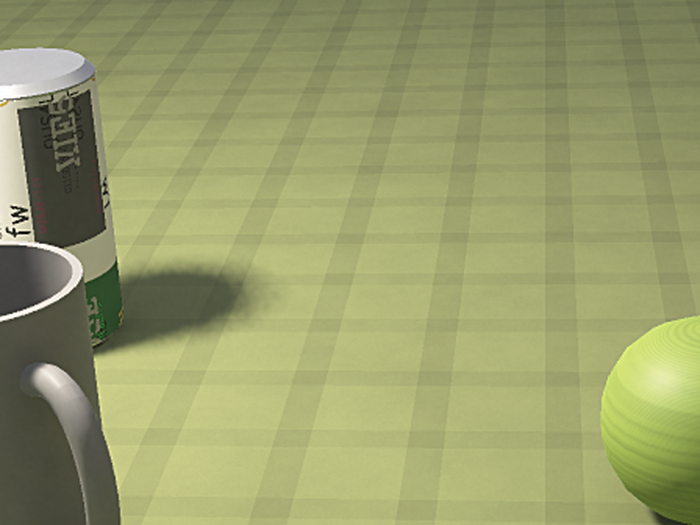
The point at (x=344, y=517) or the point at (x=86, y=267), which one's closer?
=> It's the point at (x=344, y=517).
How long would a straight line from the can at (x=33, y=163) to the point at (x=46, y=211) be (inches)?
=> That's roughly 0.8 in.
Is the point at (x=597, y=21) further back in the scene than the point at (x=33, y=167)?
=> Yes.
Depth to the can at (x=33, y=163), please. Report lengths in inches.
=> I'd say 26.2 in.
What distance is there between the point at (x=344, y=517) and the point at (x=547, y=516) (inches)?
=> It comes to 2.8 in.
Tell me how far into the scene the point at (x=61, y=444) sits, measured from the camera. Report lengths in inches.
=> Somewhere near 19.6 in.
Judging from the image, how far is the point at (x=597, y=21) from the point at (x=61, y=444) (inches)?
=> ~30.3 in
